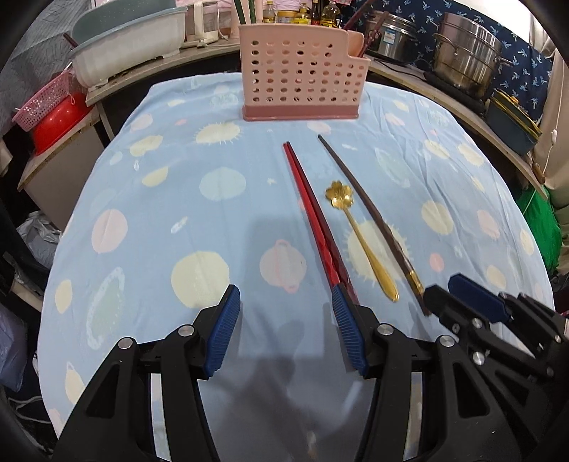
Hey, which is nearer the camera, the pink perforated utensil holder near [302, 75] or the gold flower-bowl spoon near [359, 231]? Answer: gold flower-bowl spoon
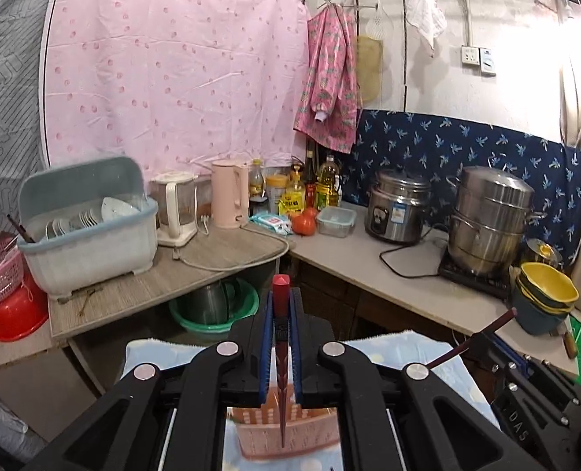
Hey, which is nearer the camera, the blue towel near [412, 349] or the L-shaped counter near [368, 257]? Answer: blue towel
